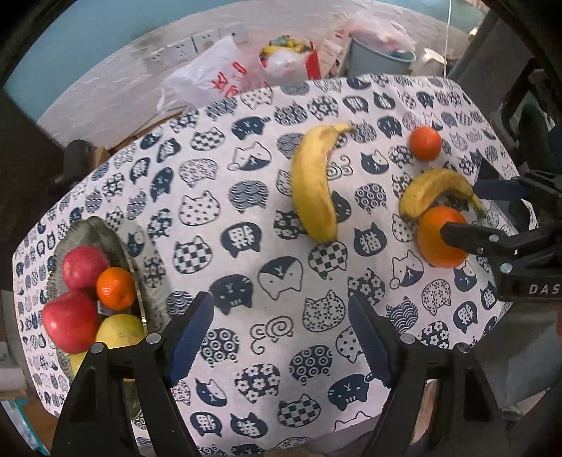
* **yellow pear visible:** Yep
* **distance from camera to pixel <441, 156>:** 9.1 in
* **closer to viewer pixel <203, 259> vs pixel <263, 116>:** Pixel <203, 259>
* **white plastic bag visible:** Yep
